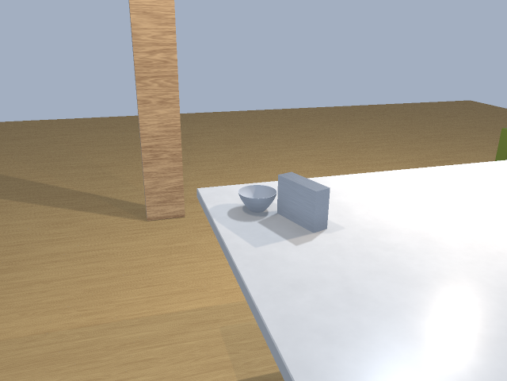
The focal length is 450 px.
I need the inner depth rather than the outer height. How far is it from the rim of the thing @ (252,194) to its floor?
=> 4.5 cm.
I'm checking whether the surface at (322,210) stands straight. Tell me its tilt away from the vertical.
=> 0 deg.
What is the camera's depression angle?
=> 21 deg.
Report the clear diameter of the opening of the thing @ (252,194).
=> 9.4 cm.
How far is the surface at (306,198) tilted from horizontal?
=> 90 deg.
